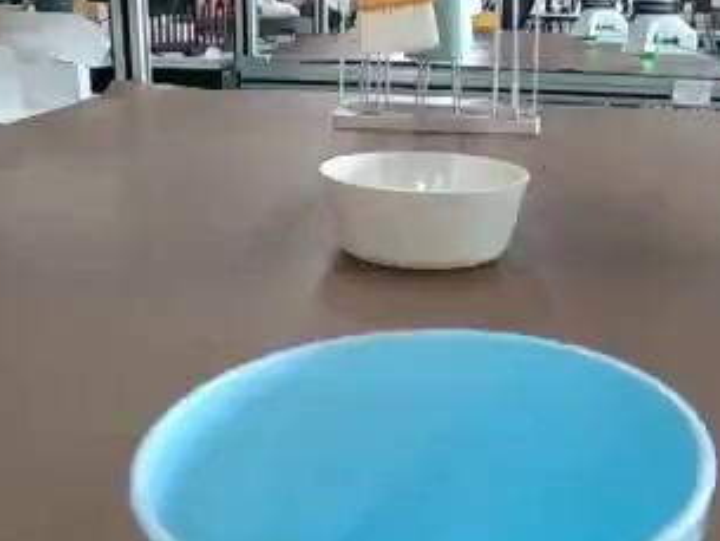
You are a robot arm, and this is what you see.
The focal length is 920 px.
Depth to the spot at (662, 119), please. It's about 1188 millimetres away.
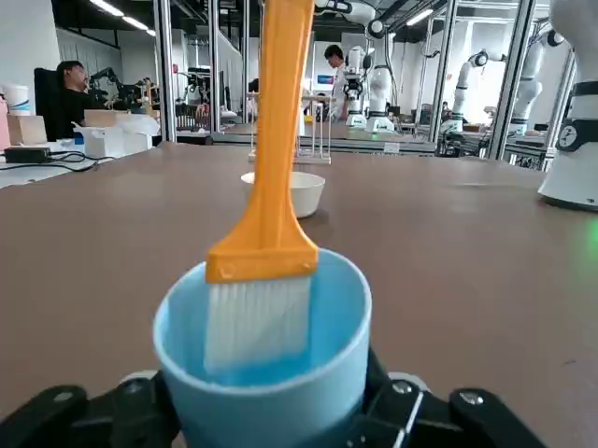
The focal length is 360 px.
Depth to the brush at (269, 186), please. It's about 109 millimetres away.
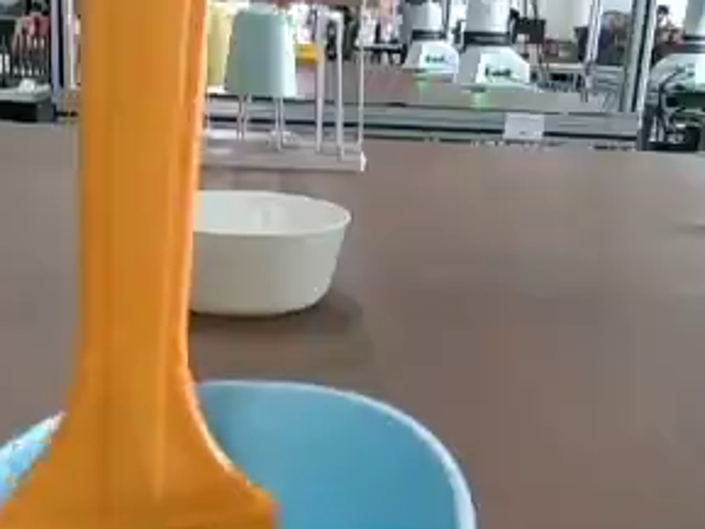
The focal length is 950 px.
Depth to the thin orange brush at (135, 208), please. It's about 98 millimetres away.
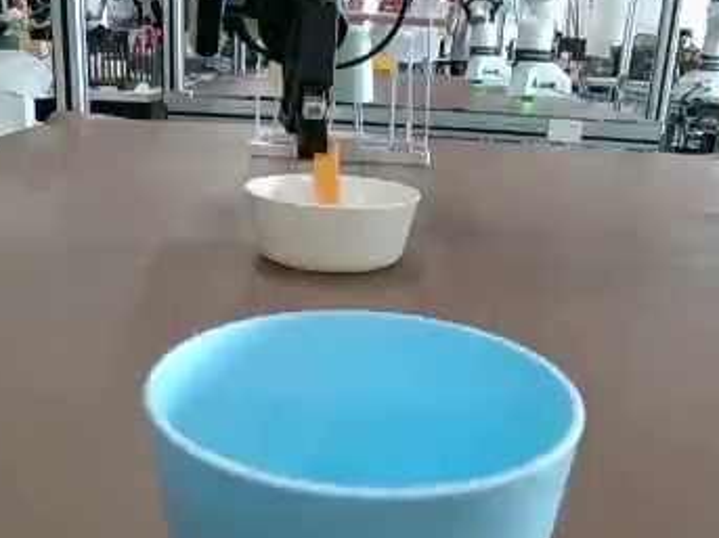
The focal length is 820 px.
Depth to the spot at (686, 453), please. It's about 310 millimetres away.
